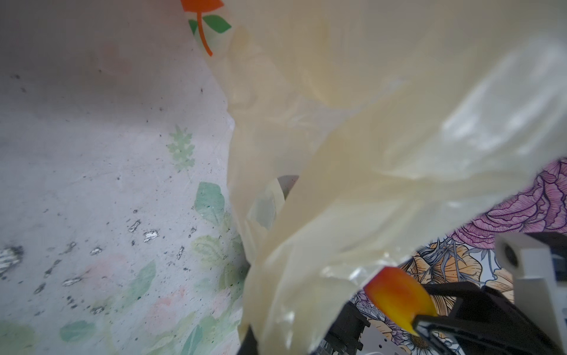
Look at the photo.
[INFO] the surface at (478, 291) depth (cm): 21.8
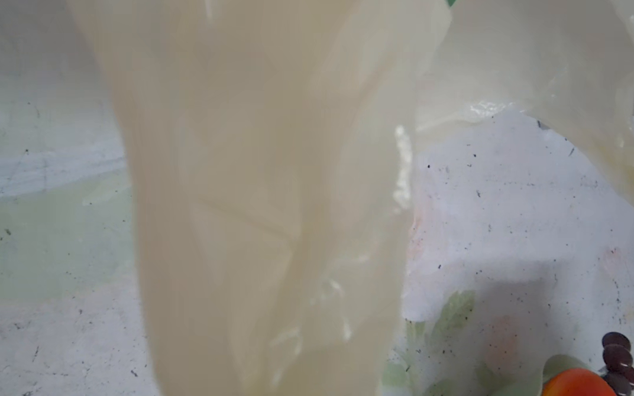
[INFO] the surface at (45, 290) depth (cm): 20.7
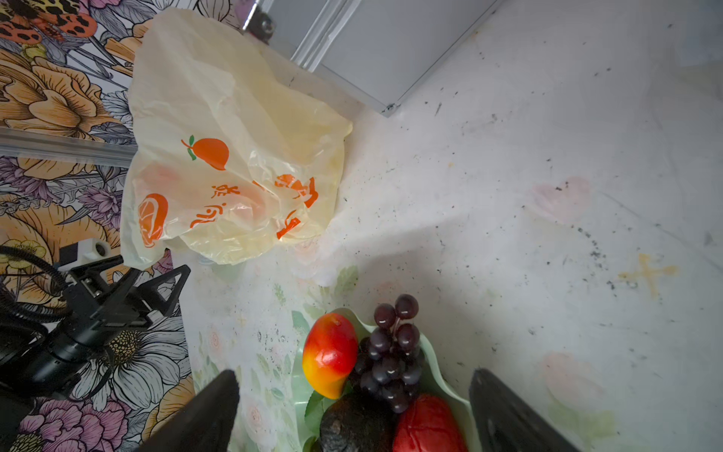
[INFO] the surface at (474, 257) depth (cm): 22.8
